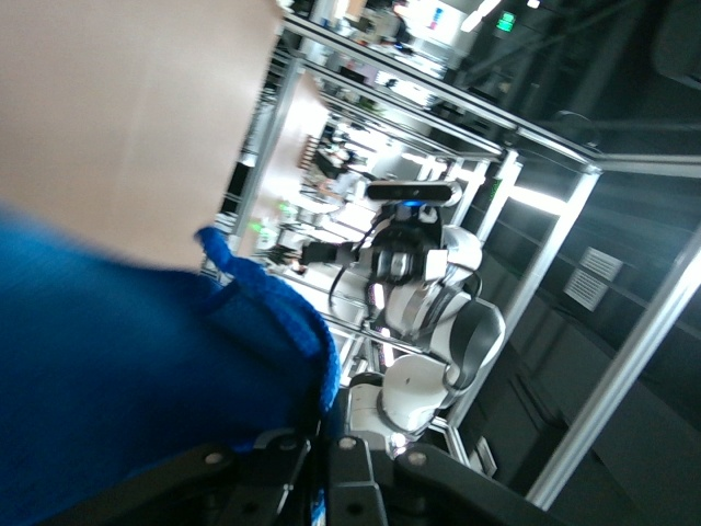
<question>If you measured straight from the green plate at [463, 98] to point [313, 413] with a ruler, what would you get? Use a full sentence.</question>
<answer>I can't see the green plate here.</answer>
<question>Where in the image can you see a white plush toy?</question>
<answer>I don't see a white plush toy.</answer>
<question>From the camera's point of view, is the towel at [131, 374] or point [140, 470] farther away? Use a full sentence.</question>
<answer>Of point [140, 470] and the towel at [131, 374], the one with the larger depth is the towel at [131, 374].</answer>
